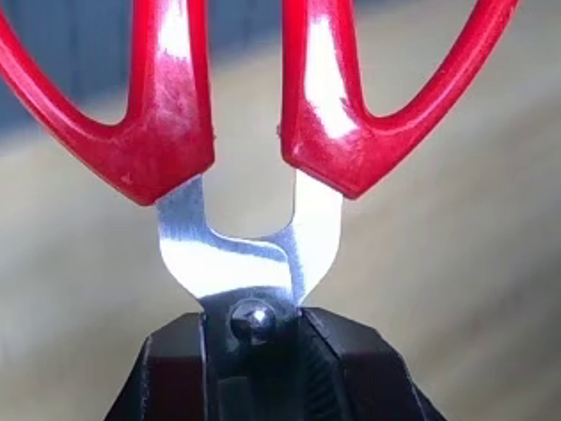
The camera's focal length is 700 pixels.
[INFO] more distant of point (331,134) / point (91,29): point (91,29)
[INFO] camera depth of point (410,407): 0.074 metres
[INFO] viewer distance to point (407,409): 0.074 metres
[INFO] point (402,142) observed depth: 0.095 metres
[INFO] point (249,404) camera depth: 0.097 metres
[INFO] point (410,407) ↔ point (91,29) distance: 0.269 metres
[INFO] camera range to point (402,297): 0.283 metres
